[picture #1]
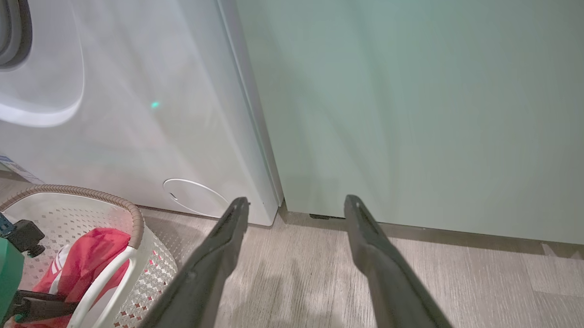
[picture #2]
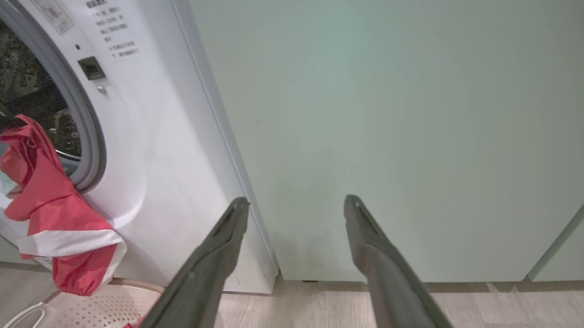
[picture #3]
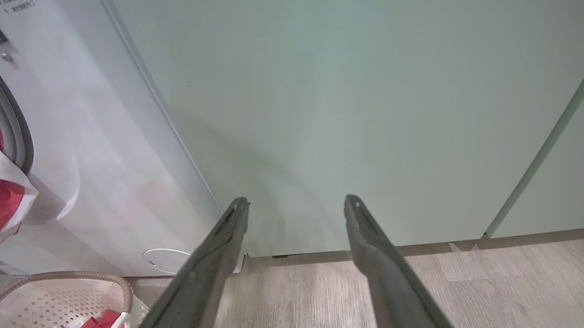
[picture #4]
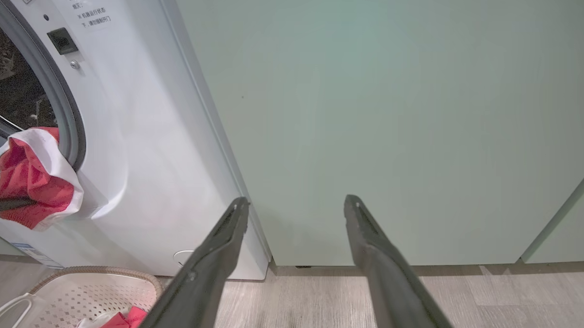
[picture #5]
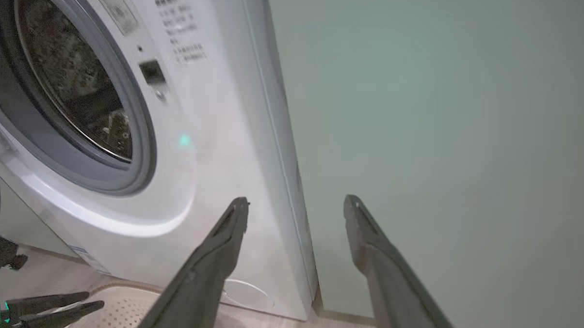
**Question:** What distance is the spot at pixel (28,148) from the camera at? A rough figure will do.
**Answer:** 388mm.

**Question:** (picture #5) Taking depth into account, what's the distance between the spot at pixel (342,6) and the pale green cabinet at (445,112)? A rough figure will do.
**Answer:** 107mm.

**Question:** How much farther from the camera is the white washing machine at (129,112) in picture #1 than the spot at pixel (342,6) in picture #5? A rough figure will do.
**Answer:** 87mm.

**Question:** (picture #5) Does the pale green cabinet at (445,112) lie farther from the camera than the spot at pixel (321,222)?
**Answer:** Nope.

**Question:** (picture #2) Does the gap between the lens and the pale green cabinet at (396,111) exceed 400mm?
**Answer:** Nope.

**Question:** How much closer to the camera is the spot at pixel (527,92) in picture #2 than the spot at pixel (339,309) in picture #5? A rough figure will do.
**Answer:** 183mm.

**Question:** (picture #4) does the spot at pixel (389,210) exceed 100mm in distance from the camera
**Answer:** Yep.

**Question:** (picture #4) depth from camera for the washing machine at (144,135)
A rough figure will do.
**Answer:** 265mm.

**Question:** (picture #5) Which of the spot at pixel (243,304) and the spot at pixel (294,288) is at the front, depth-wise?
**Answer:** The spot at pixel (294,288).

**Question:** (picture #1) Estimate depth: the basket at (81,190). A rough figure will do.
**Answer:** 345mm.

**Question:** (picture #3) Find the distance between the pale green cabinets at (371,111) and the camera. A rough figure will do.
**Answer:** 235mm.

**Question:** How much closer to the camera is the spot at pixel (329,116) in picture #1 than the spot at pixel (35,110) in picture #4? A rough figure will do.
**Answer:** 108mm.

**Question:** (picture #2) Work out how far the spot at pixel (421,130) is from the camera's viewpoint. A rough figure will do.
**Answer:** 234mm.

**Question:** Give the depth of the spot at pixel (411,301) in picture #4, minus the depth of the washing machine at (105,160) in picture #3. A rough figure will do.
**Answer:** -208mm.

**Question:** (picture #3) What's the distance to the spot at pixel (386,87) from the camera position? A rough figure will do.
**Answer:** 218mm.

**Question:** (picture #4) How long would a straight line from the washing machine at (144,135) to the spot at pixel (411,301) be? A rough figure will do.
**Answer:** 292mm.

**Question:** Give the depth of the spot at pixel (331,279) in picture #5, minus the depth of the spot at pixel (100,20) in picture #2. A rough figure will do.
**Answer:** 143mm.

